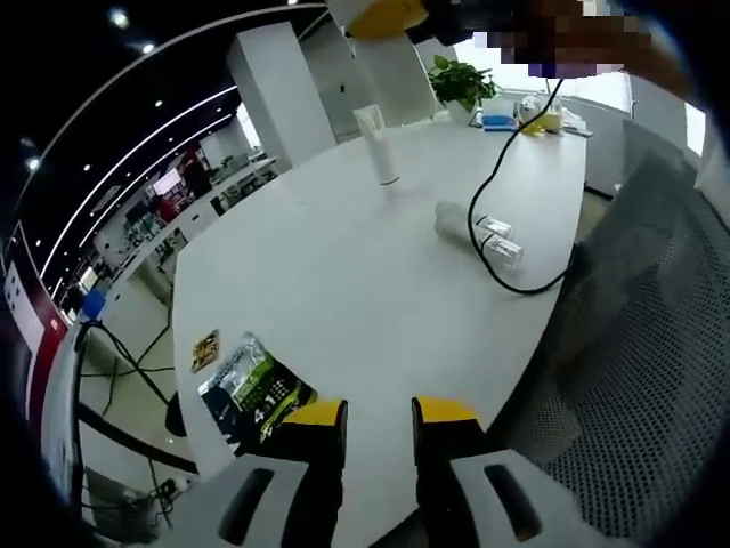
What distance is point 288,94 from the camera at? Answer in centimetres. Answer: 204 cm.
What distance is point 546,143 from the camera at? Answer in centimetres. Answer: 55 cm.
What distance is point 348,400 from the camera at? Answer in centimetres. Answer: 19 cm.
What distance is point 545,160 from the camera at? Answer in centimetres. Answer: 44 cm.
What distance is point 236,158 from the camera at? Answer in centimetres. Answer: 305 cm.
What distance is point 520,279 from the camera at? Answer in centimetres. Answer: 23 cm.
